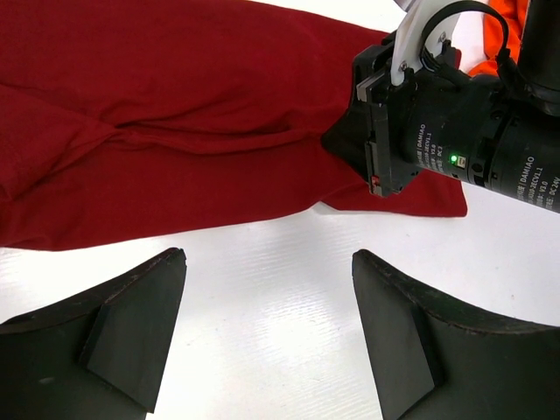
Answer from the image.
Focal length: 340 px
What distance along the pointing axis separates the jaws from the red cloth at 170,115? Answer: 18.9 cm
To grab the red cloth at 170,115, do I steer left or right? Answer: left
